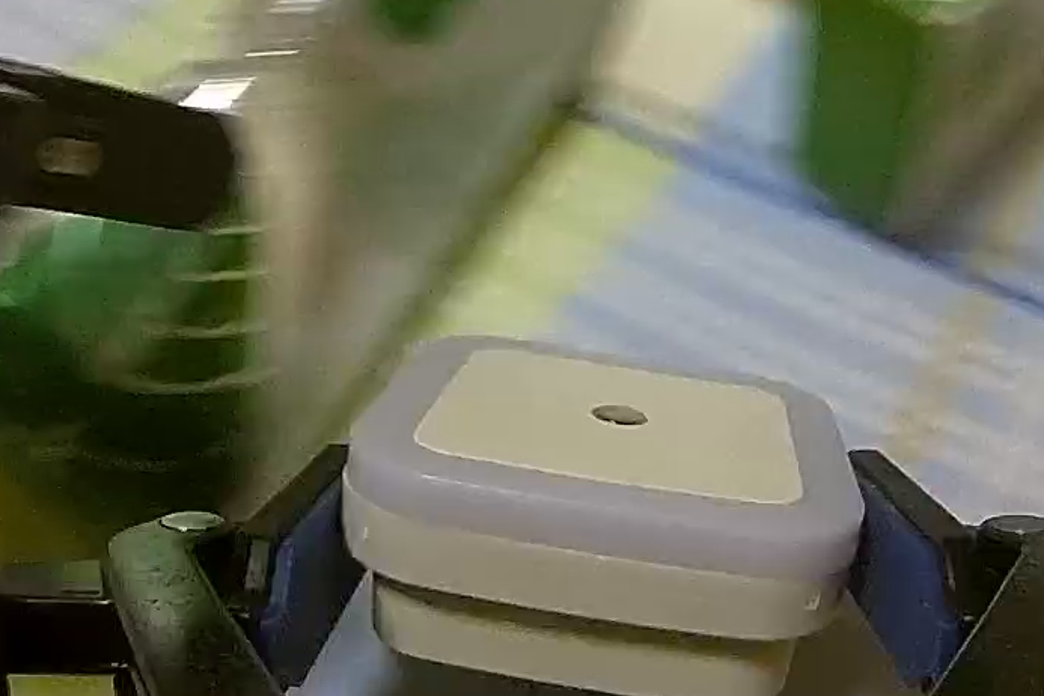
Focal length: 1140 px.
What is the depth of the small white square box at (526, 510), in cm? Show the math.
True size ≈ 5.0 cm
Edge pixels: (346, 483), (850, 560)
Size in pixels = √((850 - 346)² + (560 - 483)²) = 510 px
Depth = focal length × true size / size in pixels = 1140 × 5.0 / 510 = 11.2 cm
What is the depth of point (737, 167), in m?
0.231
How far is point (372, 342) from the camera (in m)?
0.200
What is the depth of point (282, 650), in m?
0.097
